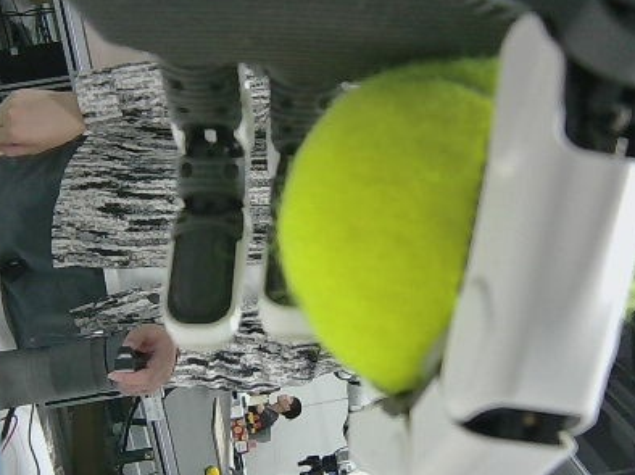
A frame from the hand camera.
Next: pixel (395,297) or pixel (511,181), which is closer to the camera? Tell me briefly. That would be pixel (511,181).
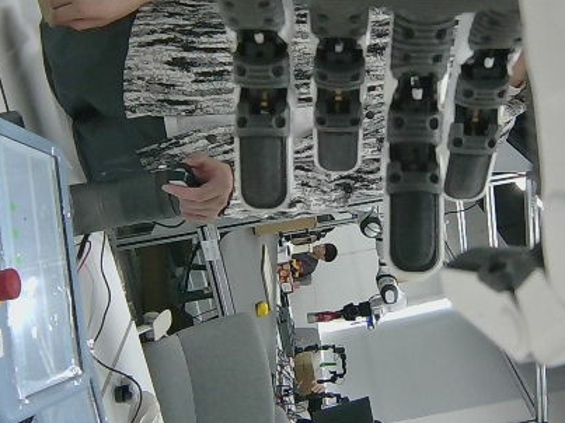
Next: pixel (219,376) or pixel (55,200), which is closer to the camera? Tell me briefly. That would be pixel (55,200).
